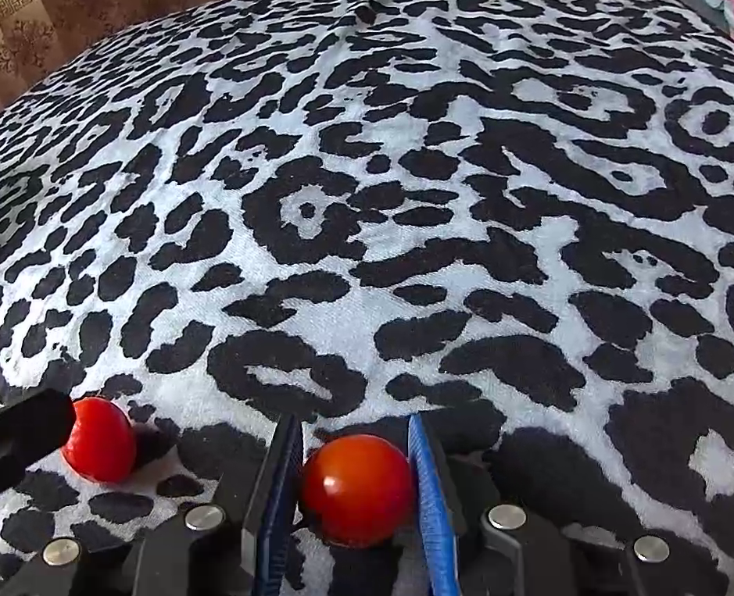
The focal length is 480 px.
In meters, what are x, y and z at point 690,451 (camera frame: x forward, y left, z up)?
(0.109, -0.092, -0.043)

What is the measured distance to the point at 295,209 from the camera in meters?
0.204

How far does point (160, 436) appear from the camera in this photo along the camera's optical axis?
0.146 metres

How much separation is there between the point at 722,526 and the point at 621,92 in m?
0.218

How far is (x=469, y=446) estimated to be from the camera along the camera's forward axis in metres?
0.127

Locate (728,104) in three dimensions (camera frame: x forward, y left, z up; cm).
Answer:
(19.8, -20.4, 10.9)

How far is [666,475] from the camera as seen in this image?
10.7 centimetres

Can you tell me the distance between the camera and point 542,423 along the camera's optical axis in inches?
4.97

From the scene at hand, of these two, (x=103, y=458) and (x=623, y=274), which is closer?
(x=103, y=458)

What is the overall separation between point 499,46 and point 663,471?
260mm

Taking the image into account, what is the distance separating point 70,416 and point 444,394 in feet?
0.350

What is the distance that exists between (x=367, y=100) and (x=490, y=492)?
0.717ft

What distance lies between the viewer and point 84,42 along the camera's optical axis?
100.9cm

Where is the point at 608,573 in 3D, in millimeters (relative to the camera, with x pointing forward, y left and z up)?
(65, -42, -47)

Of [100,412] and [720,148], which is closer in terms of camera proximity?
[100,412]

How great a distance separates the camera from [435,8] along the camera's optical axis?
323 millimetres

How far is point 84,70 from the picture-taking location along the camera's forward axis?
0.435 metres

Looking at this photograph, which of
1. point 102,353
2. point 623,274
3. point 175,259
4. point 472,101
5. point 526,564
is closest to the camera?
point 526,564

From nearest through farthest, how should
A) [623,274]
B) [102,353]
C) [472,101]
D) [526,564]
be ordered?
[526,564] < [623,274] < [102,353] < [472,101]

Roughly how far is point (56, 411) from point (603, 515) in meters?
0.146

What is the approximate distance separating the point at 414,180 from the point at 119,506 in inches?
6.61

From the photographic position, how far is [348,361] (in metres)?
0.153
